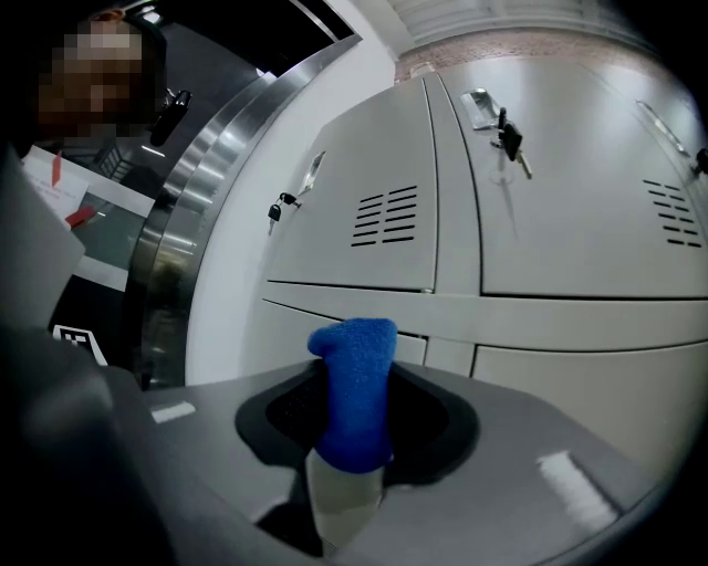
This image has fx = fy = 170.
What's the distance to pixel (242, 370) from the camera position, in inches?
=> Approximately 10 inches.
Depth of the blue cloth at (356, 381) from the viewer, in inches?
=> I'd estimate 3 inches.
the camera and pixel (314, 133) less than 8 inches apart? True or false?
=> False
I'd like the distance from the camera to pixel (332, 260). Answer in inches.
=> It's 7 inches away.
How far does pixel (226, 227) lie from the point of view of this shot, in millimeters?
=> Roughly 274 millimeters.
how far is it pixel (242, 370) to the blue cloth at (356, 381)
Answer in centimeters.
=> ~30 centimeters
